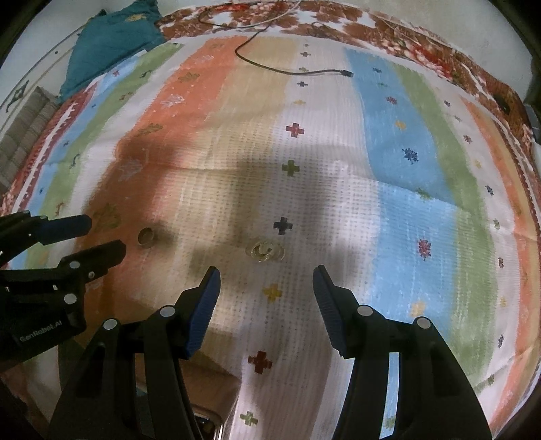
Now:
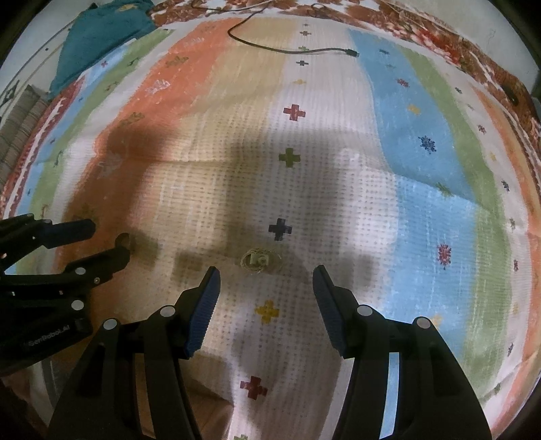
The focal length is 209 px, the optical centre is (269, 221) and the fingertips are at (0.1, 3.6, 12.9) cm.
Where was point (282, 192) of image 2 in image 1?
[284, 195]
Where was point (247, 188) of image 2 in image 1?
[256, 192]
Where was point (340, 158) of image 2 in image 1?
[332, 168]
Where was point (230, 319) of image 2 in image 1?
[241, 299]
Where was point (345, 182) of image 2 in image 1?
[336, 187]
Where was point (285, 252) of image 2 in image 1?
[287, 244]
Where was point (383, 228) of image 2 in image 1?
[368, 224]
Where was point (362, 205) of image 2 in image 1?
[350, 206]
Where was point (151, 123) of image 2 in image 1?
[170, 134]
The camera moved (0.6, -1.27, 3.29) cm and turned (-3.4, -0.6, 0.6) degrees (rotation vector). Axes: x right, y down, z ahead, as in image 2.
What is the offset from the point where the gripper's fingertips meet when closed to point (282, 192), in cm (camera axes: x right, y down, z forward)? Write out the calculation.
Same point in image 1: (284, 195)
Lens distortion: too large to triangulate
Depth: about 15.1 cm
Right of the camera = (x - centre x) * depth / focal length = (282 - 269) * 15.1 / 209 = 0.9 cm
Down from the camera = (y - centre y) * depth / focal length = (192 - 221) * 15.1 / 209 = -2.1 cm
Offset = (right, down, depth) - fingertips = (0.9, -2.1, 15.1) - (0.1, 3.6, 12.9) = (0.8, -5.7, 2.2) cm
Between the fingers? no
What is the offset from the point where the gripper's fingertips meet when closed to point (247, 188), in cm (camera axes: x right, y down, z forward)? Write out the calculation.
Same point in image 1: (256, 192)
Lens distortion: small
Without the rotation = (256, 192) rotated by (3.4, 0.6, -0.6) degrees = (258, 179)
Disparity in x = 258 - 247 = 11 px
Pixels from centre = 258 - 269 = -11 px
Depth = (focal length * move right - pixels from centre * move ahead) / disparity = (209 * 0.6 - (-11) * 3.29) / 11 = (125.4 - (-36.19)) / 11 = 161.59 / 11 = 14.7 cm
Right of the camera = (x - centre x) * depth / focal length = (247 - 269) * 14.7 / 209 = -1.5 cm
Down from the camera = (y - centre y) * depth / focal length = (188 - 221) * 14.7 / 209 = -2.3 cm
Offset = (right, down, depth) - fingertips = (-1.5, -2.3, 14.7) - (0.1, 3.6, 12.9) = (-1.6, -5.9, 1.8) cm
Between the fingers? no
